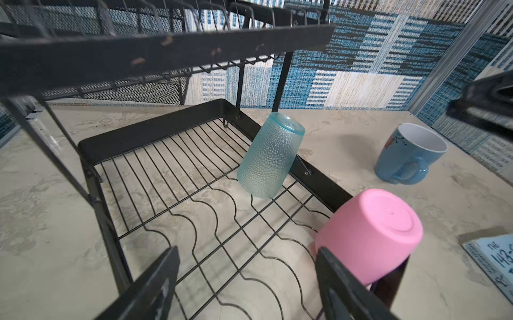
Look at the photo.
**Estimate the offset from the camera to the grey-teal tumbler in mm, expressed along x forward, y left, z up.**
(285, -29, -14)

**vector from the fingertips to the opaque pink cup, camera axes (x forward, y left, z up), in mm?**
(79, -120, -21)

